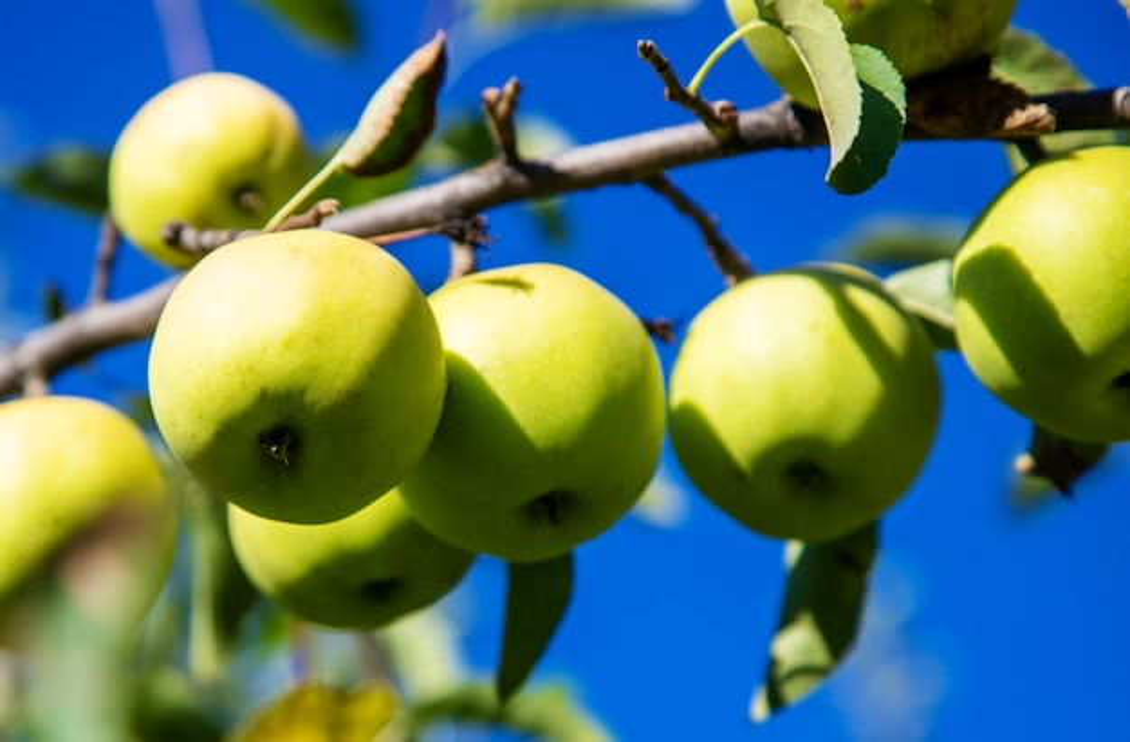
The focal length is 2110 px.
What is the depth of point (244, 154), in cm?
68.2
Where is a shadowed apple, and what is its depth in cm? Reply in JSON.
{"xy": [804, 403], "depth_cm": 52.7}
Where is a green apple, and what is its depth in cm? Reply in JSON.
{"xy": [296, 374], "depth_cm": 44.9}
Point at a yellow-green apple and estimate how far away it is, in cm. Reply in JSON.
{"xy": [537, 412], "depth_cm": 49.6}
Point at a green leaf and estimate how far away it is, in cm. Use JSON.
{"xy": [816, 616], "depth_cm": 58.7}
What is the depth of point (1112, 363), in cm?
48.4
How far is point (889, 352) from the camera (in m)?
0.531
